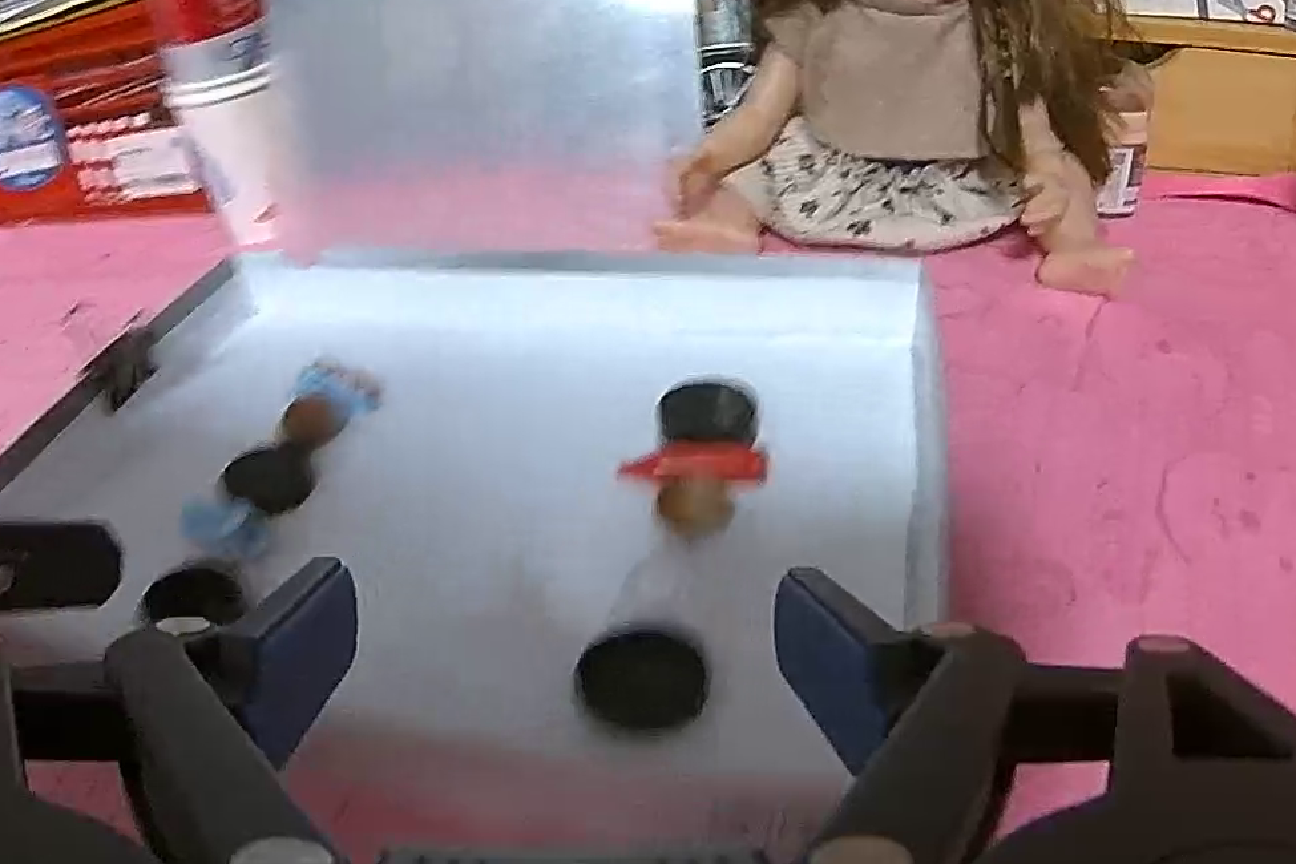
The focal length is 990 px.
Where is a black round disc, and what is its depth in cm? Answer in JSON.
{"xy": [641, 678], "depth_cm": 23.9}
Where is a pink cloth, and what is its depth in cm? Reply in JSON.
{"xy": [1210, 456], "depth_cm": 28.7}
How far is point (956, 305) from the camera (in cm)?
39.2
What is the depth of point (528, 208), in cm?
49.0
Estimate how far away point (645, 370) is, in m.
0.367
